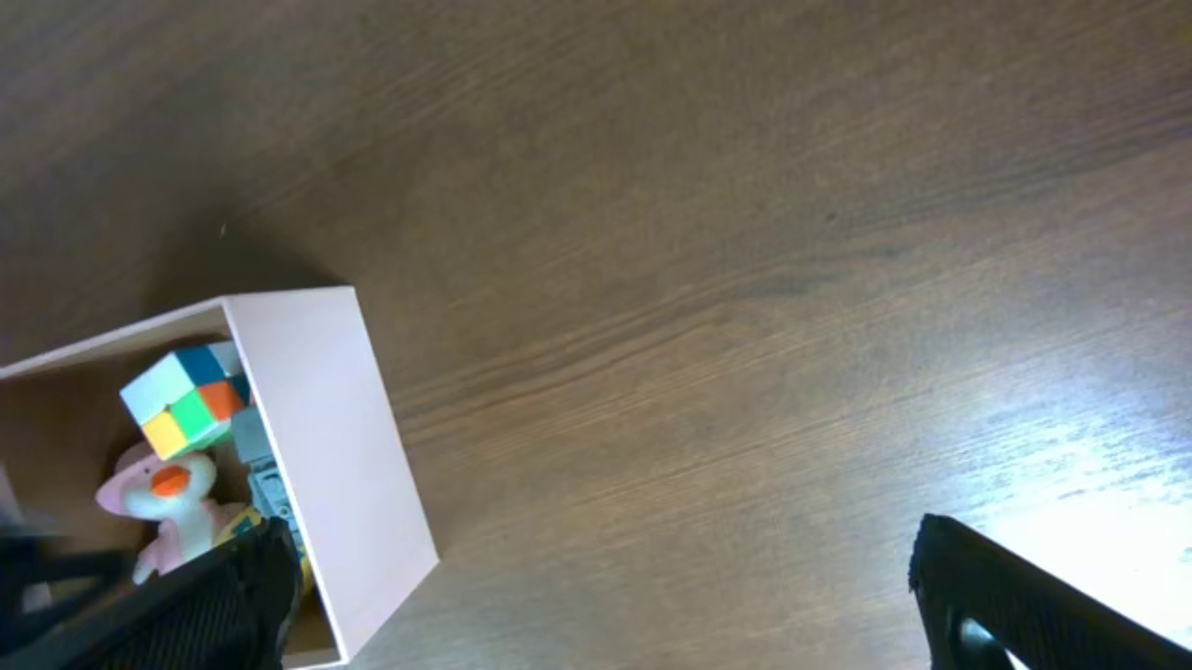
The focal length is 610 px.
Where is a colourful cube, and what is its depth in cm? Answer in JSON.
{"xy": [189, 393], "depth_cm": 35.0}
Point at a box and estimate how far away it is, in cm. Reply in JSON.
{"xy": [295, 328], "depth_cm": 33.4}
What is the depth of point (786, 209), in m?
0.32
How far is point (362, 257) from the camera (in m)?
0.37
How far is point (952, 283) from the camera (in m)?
0.31
